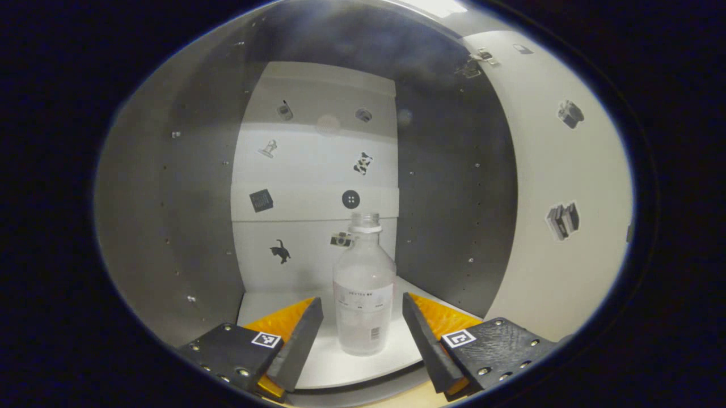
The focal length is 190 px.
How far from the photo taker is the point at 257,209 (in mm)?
293

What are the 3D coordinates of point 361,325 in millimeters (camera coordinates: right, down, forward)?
(-1, 131, 141)

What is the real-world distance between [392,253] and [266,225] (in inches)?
11.61

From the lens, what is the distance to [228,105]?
0.172 meters

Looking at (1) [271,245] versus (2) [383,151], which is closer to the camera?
(1) [271,245]

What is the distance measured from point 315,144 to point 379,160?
14.7cm

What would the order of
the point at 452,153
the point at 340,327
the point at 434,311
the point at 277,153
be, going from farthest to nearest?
the point at 277,153
the point at 452,153
the point at 340,327
the point at 434,311

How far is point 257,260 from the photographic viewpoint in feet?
0.966

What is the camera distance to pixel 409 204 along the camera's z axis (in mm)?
382

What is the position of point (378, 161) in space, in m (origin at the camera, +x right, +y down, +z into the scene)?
(0.037, -0.118, 0.397)

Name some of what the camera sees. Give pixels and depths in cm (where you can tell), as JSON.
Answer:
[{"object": "white label", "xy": [364, 294], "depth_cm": 13.7}, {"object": "white shelf floor", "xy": [340, 368]}, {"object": "cabinet", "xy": [170, 226]}]

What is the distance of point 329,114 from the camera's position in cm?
34.3

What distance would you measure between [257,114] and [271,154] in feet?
0.369

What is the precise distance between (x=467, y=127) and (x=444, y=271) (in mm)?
282

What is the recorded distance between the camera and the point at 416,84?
32.2 cm

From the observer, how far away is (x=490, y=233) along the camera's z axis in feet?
0.670

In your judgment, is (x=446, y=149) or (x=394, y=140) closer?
(x=446, y=149)

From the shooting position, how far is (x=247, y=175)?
0.919ft
